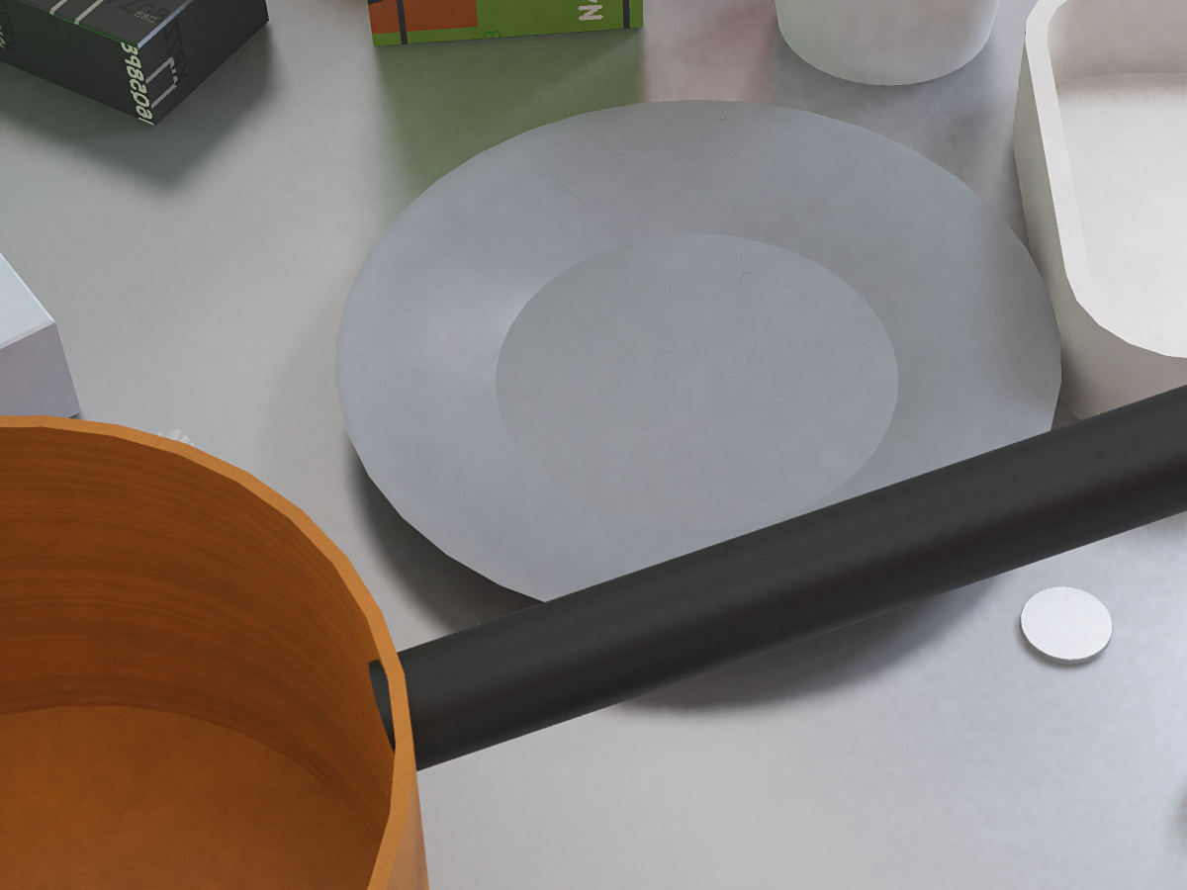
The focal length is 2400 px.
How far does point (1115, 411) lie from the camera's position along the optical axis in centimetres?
43.2

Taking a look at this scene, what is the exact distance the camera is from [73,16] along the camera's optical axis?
2.161ft

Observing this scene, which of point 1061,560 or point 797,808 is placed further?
point 1061,560

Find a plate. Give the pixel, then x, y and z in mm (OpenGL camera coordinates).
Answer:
[682,337], at (22, 27, -605)

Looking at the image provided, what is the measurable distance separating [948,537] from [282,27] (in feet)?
1.12

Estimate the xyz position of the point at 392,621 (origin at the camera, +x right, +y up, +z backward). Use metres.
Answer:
(-0.046, -0.041, -0.554)

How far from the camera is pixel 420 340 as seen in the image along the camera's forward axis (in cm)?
59.7

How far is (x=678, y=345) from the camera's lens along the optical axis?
1.980 ft

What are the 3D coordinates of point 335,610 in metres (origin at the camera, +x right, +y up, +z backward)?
(-0.049, -0.031, -0.457)

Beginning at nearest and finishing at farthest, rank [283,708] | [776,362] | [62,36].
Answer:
[283,708], [776,362], [62,36]

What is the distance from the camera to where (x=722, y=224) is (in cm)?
63.0

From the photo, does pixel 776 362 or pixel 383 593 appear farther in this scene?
pixel 776 362

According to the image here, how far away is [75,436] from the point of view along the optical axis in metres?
0.47

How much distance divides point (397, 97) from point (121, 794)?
238 millimetres

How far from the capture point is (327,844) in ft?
1.68

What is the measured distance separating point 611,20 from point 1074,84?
13.2cm

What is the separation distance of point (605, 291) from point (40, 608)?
0.18 meters

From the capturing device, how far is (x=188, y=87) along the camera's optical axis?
0.68 m
